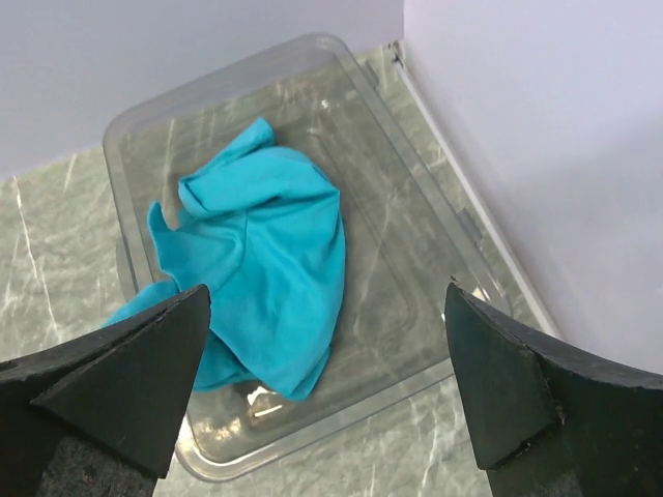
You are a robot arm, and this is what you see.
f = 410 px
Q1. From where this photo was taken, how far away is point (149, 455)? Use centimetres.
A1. 10.4 centimetres

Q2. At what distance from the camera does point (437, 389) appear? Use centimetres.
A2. 40.9 centimetres

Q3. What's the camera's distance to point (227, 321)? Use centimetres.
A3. 39.4 centimetres

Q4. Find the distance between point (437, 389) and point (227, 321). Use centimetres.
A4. 22.0 centimetres

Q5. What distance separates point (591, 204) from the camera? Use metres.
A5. 0.335 metres

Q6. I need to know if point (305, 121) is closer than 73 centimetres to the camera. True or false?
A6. true

